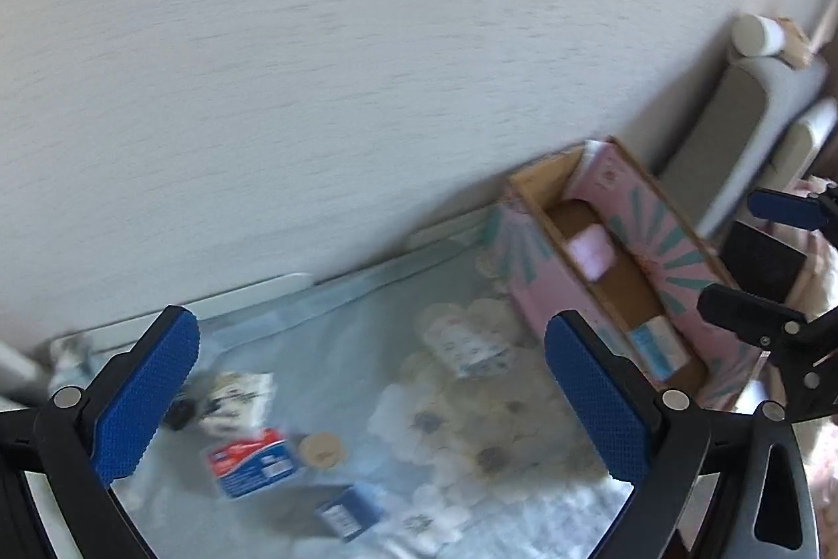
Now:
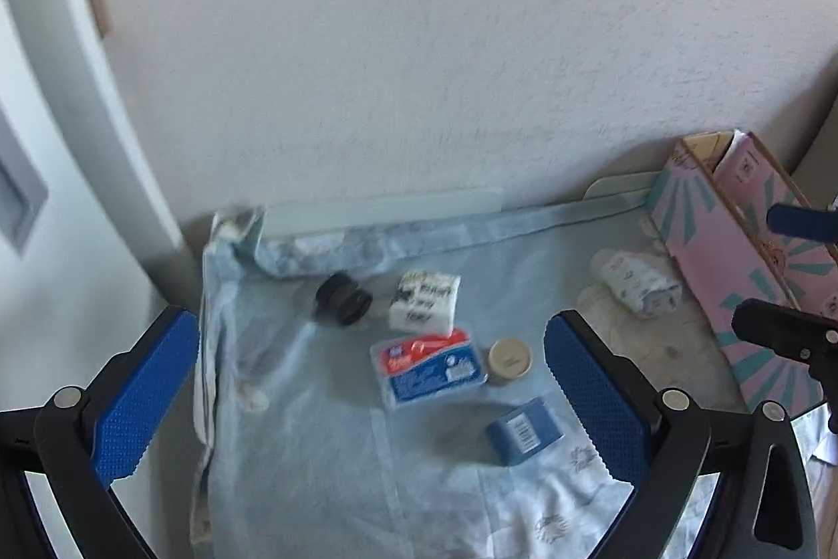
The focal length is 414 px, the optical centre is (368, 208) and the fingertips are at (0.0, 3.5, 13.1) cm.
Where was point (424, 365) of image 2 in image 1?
[245, 466]
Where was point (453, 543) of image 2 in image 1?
out of view
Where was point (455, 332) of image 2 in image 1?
[267, 433]
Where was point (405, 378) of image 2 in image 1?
[231, 478]
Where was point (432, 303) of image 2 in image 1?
[237, 413]
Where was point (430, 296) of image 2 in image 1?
[236, 405]
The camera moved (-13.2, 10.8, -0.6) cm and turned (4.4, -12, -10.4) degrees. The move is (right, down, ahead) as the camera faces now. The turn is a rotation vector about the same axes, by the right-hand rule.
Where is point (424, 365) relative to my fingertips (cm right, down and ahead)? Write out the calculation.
Match in image 1: (245, 466)
Lens distortion: too large to triangulate
Depth by eye: about 32.2 cm
Right of the camera: about 4.6 cm
Down from the camera: about 12.9 cm
From the fingertips = (right, down, depth) - fingertips = (4.6, 12.9, 32.2) - (0.0, 3.5, 13.1) = (4.6, 9.4, 19.1) cm
Between the fingers? no
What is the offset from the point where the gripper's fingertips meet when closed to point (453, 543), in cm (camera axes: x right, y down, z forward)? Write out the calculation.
Match in image 1: out of view, so can't triangulate
Depth by eye: about 23.4 cm
Right of the camera: about 6.5 cm
Down from the camera: about 25.5 cm
From the fingertips = (right, down, depth) - fingertips = (6.5, 25.5, 23.4) - (0.0, 3.5, 13.1) = (6.5, 22.0, 10.3) cm
Between the fingers? no
